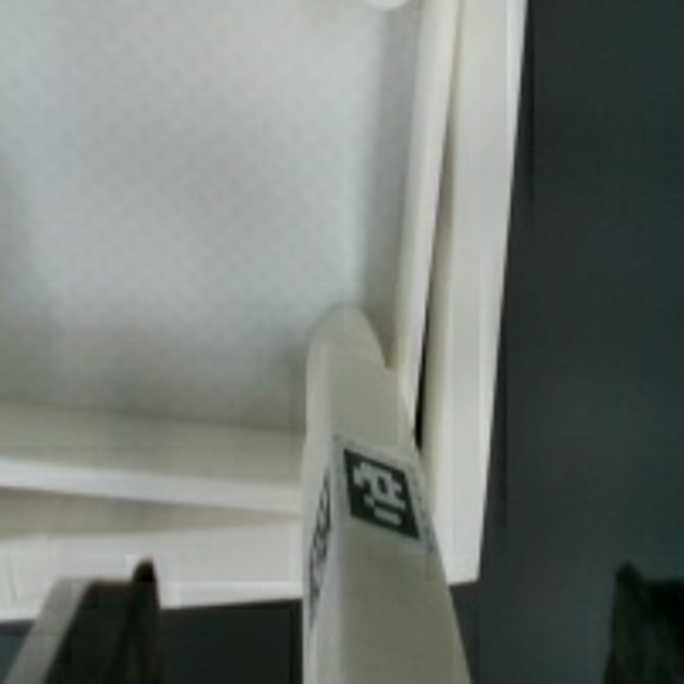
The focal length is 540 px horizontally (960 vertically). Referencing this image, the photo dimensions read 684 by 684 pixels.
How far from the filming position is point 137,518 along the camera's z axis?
213 millimetres

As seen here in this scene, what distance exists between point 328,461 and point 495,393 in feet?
0.361

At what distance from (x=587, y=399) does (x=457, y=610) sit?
84 millimetres

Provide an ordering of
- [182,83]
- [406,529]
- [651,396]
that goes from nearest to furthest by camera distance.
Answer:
[406,529] < [182,83] < [651,396]

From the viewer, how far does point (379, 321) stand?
0.229m

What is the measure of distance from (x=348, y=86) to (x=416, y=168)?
32mm

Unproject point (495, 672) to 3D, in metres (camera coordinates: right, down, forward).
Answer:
(0.079, 0.096, 0.278)

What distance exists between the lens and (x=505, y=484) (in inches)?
9.99

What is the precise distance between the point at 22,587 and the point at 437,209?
179mm

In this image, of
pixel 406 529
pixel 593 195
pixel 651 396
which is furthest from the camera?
pixel 651 396

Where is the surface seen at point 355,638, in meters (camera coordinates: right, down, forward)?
(0.003, 0.037, 0.120)

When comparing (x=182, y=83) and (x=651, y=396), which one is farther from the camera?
(x=651, y=396)

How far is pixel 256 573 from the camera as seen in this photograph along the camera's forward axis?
0.715 feet

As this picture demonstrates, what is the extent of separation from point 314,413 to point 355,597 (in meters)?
0.073

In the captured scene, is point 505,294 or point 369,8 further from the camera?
point 505,294

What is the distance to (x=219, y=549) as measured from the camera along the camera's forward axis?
215 millimetres

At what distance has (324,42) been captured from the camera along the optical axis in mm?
202

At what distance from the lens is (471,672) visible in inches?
10.86

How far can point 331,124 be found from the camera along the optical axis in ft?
0.686

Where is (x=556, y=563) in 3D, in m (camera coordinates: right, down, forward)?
(0.106, 0.062, 0.266)

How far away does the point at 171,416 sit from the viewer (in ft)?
0.754

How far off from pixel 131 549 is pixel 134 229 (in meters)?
0.070

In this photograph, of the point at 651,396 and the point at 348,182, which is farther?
the point at 651,396
